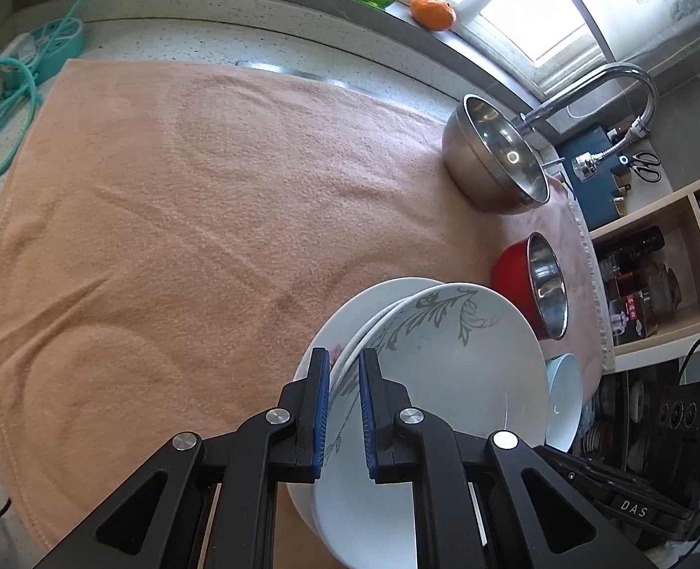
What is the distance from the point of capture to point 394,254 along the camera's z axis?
234 millimetres

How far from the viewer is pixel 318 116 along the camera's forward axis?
0.24m

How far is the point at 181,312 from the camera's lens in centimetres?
15.1

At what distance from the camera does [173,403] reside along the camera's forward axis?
5.34 inches

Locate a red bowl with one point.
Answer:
[534, 286]

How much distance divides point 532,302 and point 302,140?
0.24 m

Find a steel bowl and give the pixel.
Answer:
(493, 157)

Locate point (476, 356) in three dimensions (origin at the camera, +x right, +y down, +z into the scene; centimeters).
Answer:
(8.5, 4.8, 18.8)

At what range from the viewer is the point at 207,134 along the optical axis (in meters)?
0.18

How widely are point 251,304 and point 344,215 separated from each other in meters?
0.10

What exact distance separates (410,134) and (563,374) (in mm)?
310

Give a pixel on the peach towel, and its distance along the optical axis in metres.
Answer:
(176, 206), 0.162 metres

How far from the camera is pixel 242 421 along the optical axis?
0.496ft

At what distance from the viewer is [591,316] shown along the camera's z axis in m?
0.47

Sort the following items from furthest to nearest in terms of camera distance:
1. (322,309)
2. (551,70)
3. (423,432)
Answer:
(551,70) > (322,309) > (423,432)

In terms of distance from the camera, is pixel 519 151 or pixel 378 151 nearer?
pixel 378 151

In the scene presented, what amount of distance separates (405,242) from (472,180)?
0.11 meters

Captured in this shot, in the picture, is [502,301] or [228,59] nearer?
[502,301]

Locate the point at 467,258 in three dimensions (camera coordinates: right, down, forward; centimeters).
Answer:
(11.3, -2.4, 27.7)

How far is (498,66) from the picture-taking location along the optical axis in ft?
1.62
